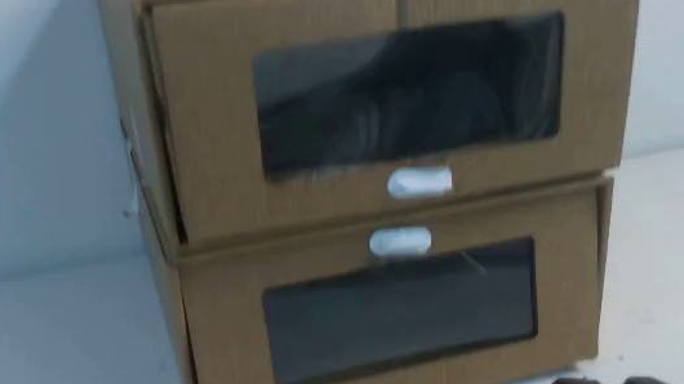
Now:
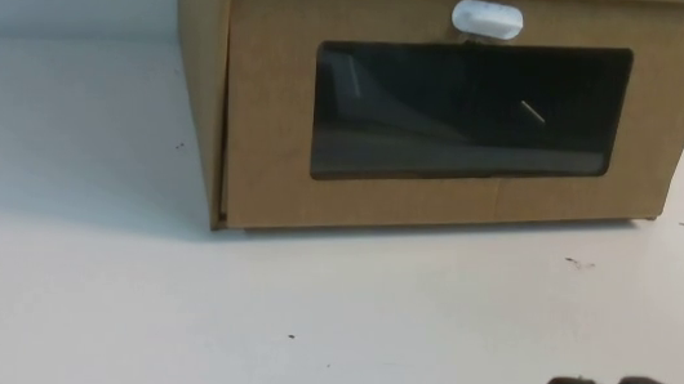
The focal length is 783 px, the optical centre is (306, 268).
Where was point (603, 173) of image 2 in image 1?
[535, 334]
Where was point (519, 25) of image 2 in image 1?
[428, 241]
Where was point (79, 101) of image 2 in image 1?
[66, 337]
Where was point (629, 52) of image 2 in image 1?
[530, 237]
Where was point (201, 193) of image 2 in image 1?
out of view
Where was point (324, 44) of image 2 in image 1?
[266, 290]
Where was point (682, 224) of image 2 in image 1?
[620, 358]
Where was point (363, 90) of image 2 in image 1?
[308, 317]
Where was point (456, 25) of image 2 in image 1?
[374, 252]
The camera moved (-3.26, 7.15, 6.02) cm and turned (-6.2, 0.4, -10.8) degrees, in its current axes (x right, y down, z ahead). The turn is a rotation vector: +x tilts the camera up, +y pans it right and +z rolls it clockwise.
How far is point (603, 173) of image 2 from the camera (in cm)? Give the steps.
Match in image 1: (535, 334)
Lens distortion: small
Corrected for the turn = (535, 334) rotated by (6.2, -0.4, 10.8) degrees = (519, 290)
Disparity in y = 290 - 173 = 117 px
Pixels from centre = 290 - 268 = 22 px
Depth = (focal length × move down - pixels from centre × move ahead) / disparity = (783 × 7.15 - 22 × 6.02) / 117 = (5598.45 - 132.44) / 117 = 5466.01 / 117 = 46.7 cm
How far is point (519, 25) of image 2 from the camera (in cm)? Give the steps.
Match in image 1: (428, 241)
Lens distortion: small
Corrected for the turn = (428, 241) rotated by (6.2, -0.4, 10.8) degrees = (434, 179)
Disparity in y = 179 - 25 = 154 px
Pixels from centre = 179 - 268 = -89 px
Depth = (focal length × move down - pixels from centre × move ahead) / disparity = (783 × 7.15 - (-89) × 6.02) / 154 = (5598.45 - (-535.78)) / 154 = 6134.23 / 154 = 39.8 cm
